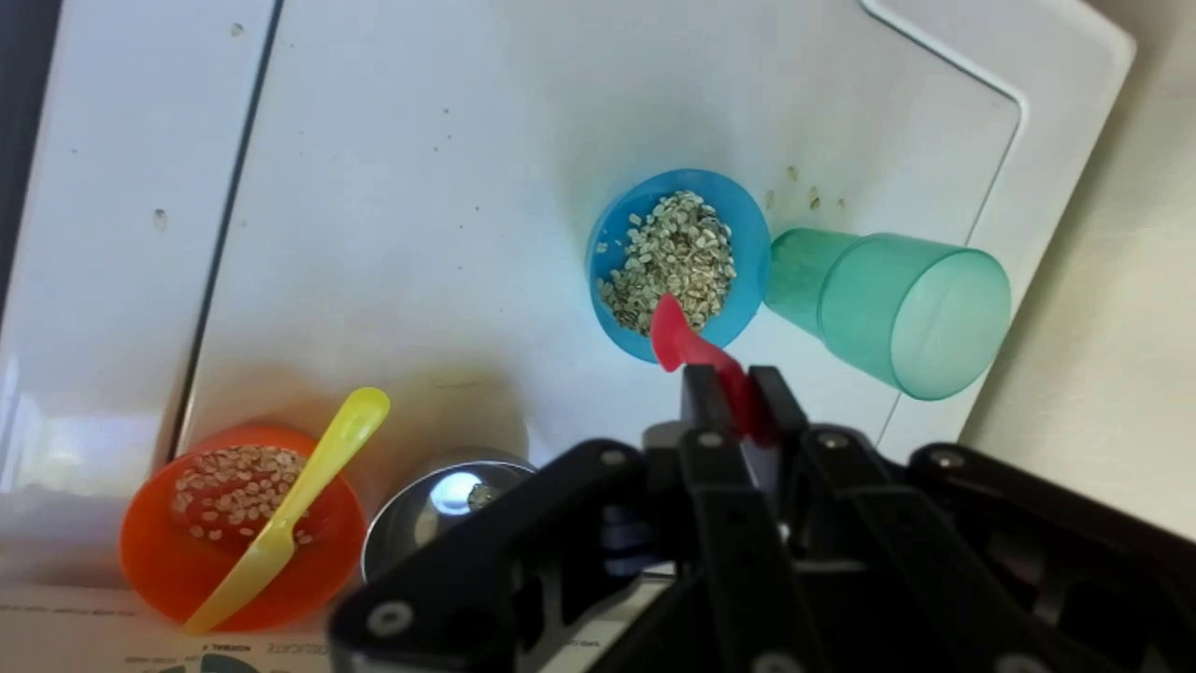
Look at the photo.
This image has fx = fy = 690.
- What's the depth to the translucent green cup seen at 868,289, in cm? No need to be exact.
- 38 centimetres
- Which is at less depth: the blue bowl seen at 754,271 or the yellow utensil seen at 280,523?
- the yellow utensil
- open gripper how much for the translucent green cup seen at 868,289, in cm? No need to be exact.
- 8 centimetres
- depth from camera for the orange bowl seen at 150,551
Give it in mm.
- 367 millimetres
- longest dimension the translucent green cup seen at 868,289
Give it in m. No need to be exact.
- 0.14 metres
